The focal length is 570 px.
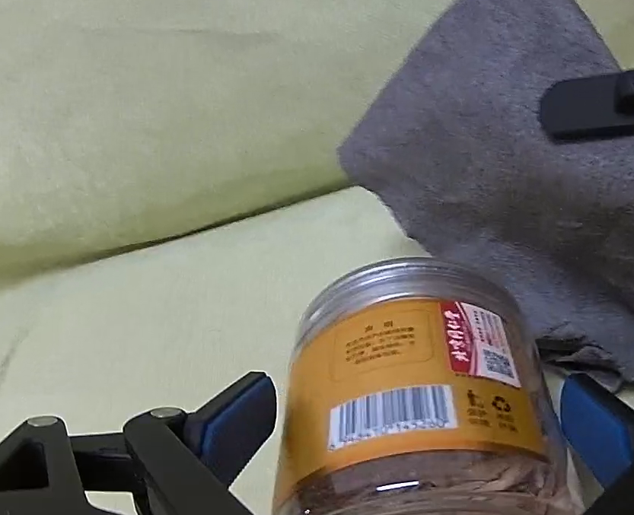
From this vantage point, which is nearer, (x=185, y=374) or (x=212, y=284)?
(x=185, y=374)

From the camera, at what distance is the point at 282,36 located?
15.24 inches

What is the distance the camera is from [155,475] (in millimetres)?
84

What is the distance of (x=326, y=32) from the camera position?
38.8 centimetres

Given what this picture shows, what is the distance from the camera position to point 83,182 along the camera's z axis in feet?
1.370

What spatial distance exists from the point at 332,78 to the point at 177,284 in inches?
7.20

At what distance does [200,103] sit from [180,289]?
0.146m

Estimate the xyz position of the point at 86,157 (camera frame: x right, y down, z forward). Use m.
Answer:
(-0.179, -0.075, 0.407)

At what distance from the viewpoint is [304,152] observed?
1.380ft

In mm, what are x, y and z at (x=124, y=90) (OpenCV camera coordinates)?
(-145, -119, 390)

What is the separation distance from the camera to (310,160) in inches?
16.66

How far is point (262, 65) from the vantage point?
0.394 metres

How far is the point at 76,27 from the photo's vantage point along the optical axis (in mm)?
363

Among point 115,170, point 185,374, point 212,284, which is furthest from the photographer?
point 115,170

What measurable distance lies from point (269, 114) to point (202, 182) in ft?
0.234

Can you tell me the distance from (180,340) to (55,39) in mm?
248

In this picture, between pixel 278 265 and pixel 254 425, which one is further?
pixel 278 265
